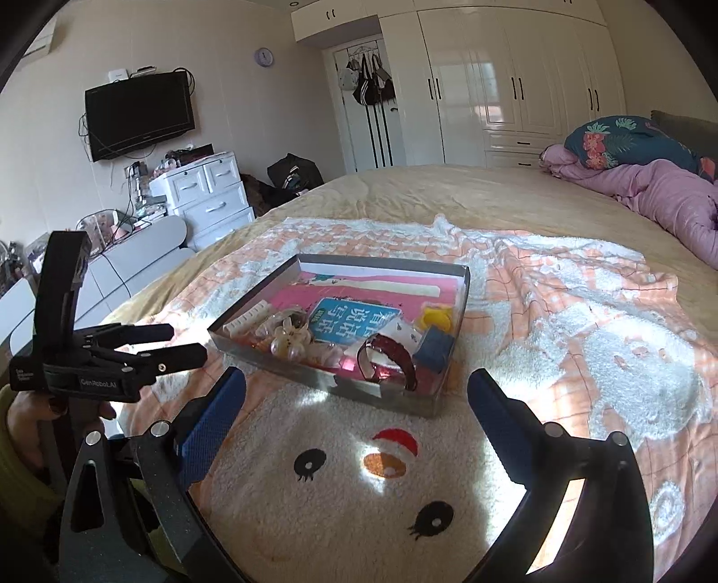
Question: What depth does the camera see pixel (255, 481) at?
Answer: About 19 centimeters

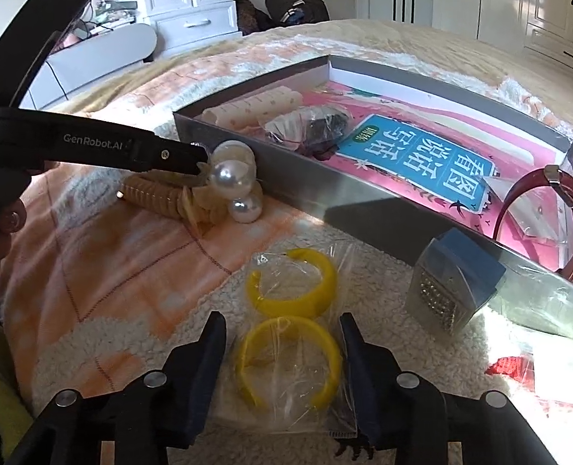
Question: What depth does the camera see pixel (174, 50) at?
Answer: About 123 centimeters

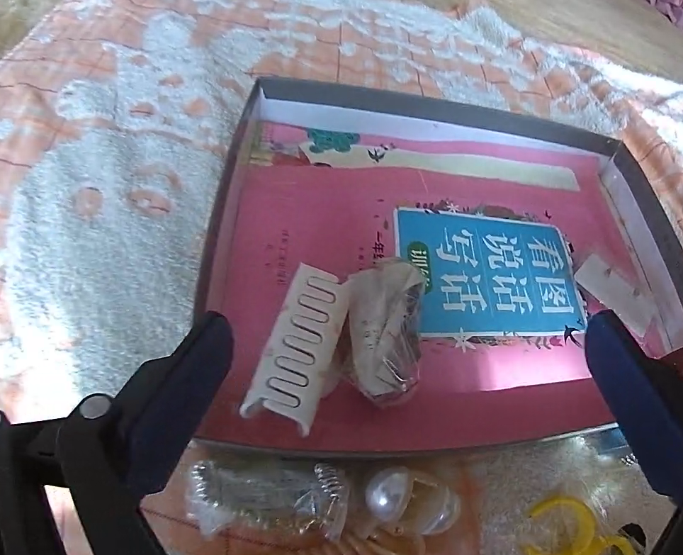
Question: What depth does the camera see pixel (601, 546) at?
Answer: About 16 centimeters

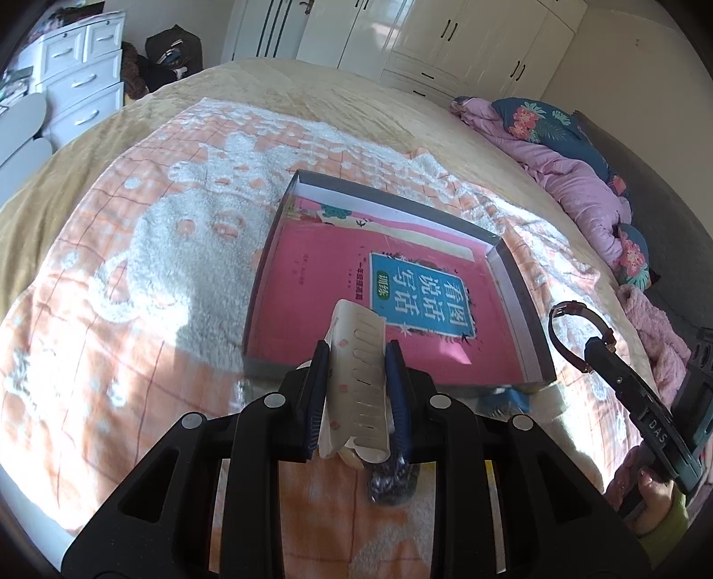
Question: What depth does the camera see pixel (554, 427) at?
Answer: About 22 centimeters

